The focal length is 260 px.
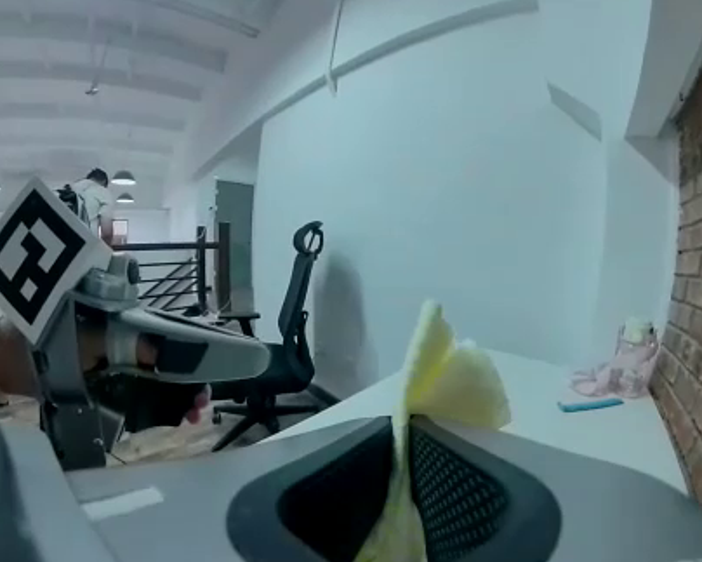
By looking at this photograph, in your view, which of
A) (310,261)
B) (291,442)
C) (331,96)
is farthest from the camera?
(331,96)

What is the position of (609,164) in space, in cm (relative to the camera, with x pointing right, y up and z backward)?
(68.1, 33.2, -46.4)

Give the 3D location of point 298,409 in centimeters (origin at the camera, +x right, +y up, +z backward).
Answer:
(-33.4, -76.0, -148.1)

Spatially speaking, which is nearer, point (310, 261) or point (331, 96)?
point (310, 261)

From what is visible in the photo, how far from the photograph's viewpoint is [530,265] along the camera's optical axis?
74.6cm

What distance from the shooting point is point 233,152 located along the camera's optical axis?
2.962 m

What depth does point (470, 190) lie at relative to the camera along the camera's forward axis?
90.9cm

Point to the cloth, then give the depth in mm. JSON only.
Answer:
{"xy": [438, 373], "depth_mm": 107}

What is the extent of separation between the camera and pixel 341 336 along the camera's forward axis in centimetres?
150.7

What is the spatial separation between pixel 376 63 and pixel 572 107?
1.116 meters

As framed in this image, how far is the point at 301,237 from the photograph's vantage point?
125.3 cm

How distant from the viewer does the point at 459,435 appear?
8.2 cm

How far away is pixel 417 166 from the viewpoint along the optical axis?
108.5 centimetres

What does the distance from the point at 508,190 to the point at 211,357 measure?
3.233 ft

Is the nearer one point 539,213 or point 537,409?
point 537,409

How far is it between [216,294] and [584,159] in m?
3.913

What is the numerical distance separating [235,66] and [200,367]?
4.126 m

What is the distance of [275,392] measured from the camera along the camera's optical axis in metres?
1.167
